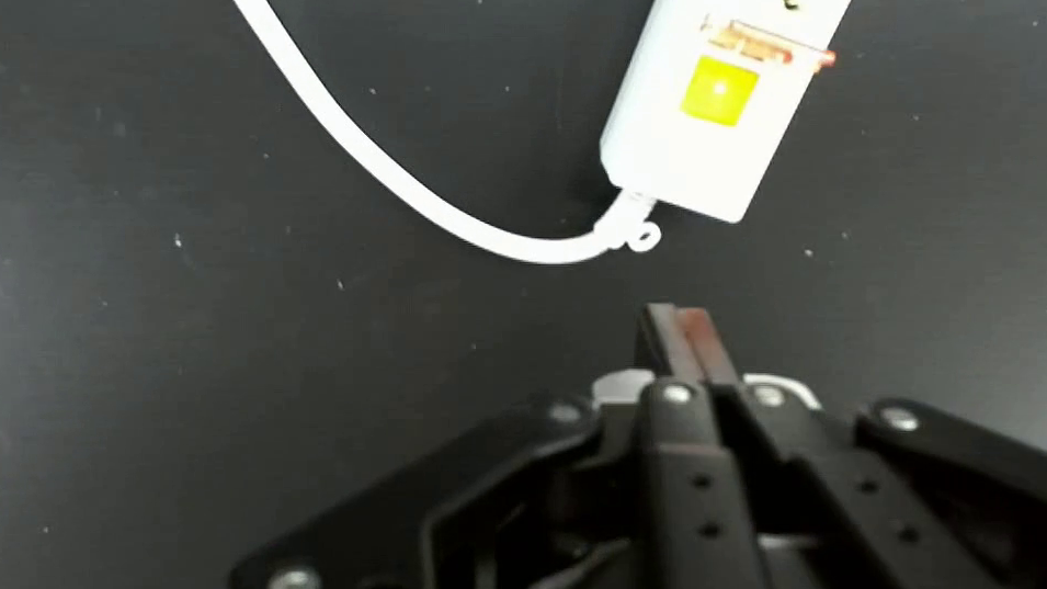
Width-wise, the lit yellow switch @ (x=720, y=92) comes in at 0.02 meters.
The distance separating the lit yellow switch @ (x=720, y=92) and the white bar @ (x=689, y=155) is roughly 0.02 meters.
